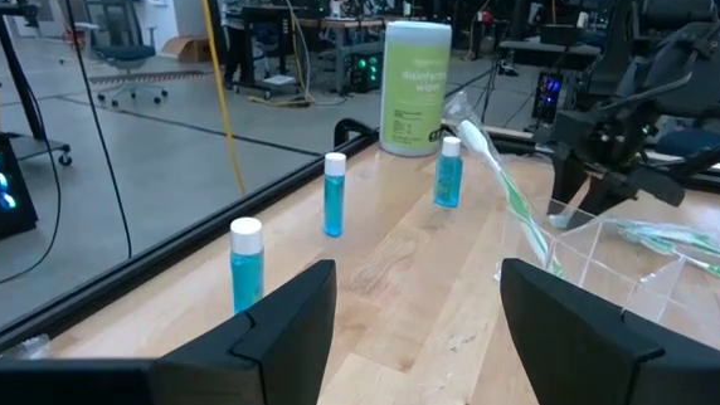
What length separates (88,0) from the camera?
13.522ft

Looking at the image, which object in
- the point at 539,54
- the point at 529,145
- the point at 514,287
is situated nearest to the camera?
the point at 514,287

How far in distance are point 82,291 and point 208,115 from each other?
3949mm

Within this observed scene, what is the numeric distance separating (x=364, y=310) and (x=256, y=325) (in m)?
0.307

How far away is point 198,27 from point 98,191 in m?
3.909

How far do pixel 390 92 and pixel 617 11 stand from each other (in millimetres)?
360

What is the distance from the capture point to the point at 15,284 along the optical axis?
1711mm

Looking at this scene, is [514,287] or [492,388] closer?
[514,287]

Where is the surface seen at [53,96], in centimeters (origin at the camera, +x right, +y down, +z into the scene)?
(-296.6, -103.1, 404.4)

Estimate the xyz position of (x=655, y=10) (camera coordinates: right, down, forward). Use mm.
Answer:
(302, -196, 398)

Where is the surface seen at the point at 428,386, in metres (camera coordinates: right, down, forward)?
(0.050, 0.135, 0.295)

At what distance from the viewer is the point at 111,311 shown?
360 mm

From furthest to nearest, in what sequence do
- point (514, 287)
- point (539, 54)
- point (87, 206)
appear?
point (87, 206), point (539, 54), point (514, 287)

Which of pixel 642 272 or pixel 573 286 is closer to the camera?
pixel 573 286

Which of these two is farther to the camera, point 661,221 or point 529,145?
point 529,145

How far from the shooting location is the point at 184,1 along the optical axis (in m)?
5.341

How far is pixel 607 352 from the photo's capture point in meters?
0.062

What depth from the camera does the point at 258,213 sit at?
0.516m

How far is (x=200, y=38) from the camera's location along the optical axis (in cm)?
552.8

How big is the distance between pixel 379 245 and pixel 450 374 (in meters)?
0.181

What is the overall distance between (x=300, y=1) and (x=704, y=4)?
4.651 m

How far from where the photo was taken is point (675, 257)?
441 mm

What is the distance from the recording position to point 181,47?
17.744ft
